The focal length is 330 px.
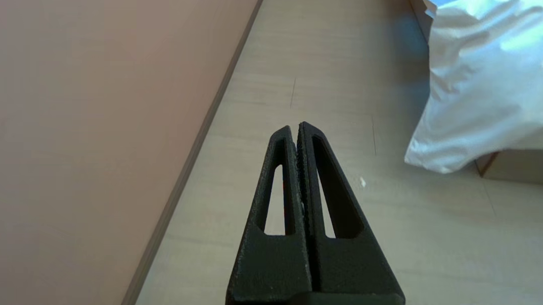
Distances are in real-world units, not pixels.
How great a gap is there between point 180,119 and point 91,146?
384mm

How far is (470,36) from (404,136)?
50.6 cm

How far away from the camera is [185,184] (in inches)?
38.64

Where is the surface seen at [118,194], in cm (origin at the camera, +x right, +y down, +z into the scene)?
(-29.1, 8.0, 62.8)

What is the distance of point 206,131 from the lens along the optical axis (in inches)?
44.10

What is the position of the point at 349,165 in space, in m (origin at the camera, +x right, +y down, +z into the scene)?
(0.240, 0.040, 1.048)

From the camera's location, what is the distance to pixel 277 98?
1289mm

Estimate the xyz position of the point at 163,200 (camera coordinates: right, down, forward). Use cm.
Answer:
(-27.7, 12.2, 85.3)

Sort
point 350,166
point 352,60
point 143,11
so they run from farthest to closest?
point 352,60
point 350,166
point 143,11

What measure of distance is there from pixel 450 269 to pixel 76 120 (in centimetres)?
85.3

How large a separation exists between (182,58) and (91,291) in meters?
0.577

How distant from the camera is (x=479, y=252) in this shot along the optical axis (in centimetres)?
84.4

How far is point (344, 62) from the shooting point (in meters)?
1.486

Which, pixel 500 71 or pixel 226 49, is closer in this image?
pixel 500 71

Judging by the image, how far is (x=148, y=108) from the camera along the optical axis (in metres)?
0.712

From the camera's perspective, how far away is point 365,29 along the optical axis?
1711 millimetres

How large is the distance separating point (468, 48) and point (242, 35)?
104.7 centimetres

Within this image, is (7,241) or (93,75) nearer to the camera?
(7,241)

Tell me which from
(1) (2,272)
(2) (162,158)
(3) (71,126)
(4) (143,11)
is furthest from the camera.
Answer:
(2) (162,158)

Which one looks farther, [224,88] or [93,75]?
[224,88]

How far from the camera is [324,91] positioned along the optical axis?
132.5 centimetres

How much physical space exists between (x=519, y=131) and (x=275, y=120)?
2.330ft

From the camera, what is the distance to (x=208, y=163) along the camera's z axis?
1.045 metres
